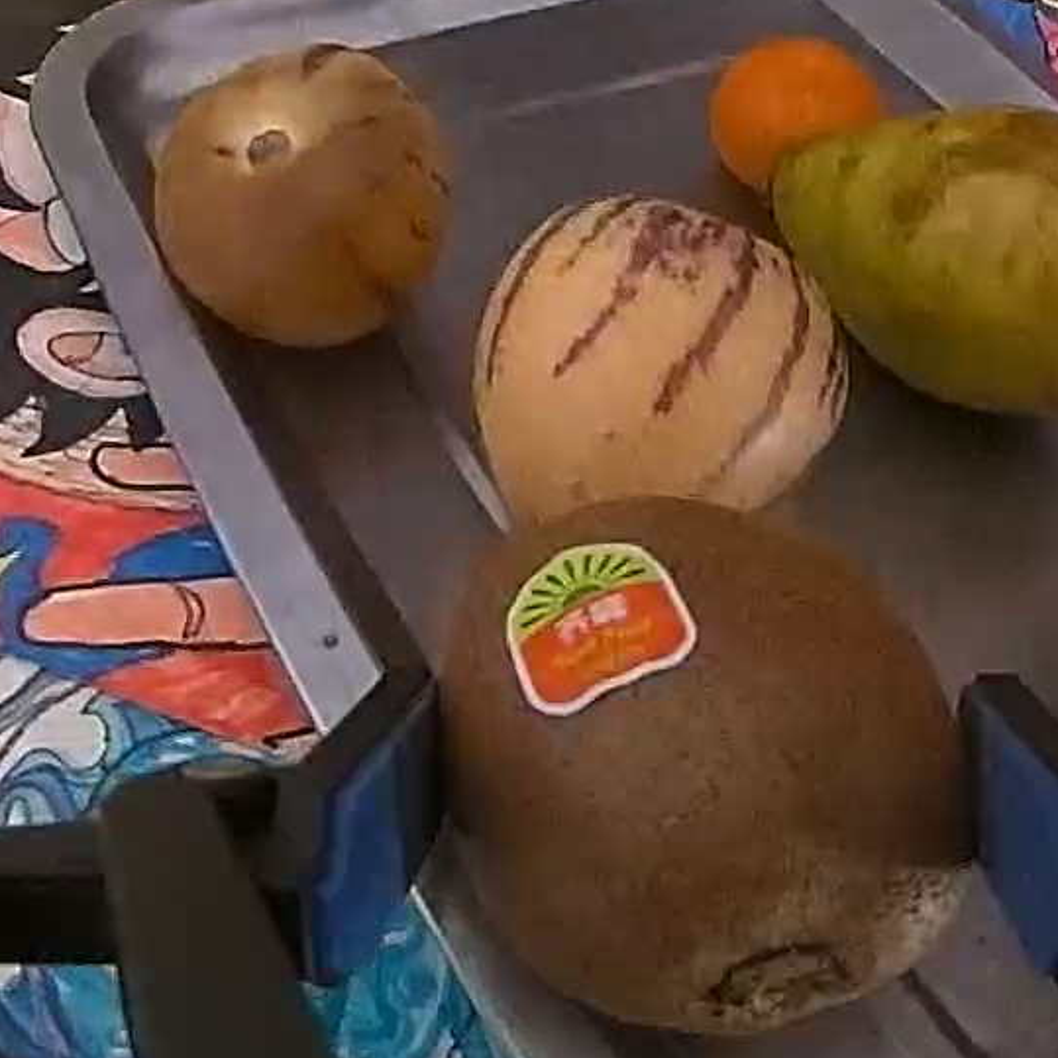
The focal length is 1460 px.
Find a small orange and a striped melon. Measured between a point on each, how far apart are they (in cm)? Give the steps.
Small orange: at (793, 110), depth ≈ 27.1 cm
Striped melon: at (662, 356), depth ≈ 19.0 cm
Offset in the image plane ≈ 5.1 cm
Depth offset = 27.1 − 19.0 = 8.1 cm
Total distance = √(offset in the image plane² + depth offset²) = √(5.1² + 8.1²) = 9.6 cm
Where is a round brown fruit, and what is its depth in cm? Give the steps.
Location: (303, 222)
Edges: (294, 52), (304, 348)
Size in pixels = √((304 − 294)² + (348 − 52)²) = 296 px
Real size ≈ 4.7 cm
Distance = focal length × real size ÷ size in pixels = 1460 × 4.7 ÷ 296 = 23.2 cm
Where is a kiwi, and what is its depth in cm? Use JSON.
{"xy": [701, 758], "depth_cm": 13.2}
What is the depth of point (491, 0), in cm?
31.3
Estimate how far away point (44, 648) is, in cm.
18.4
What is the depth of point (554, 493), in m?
0.192
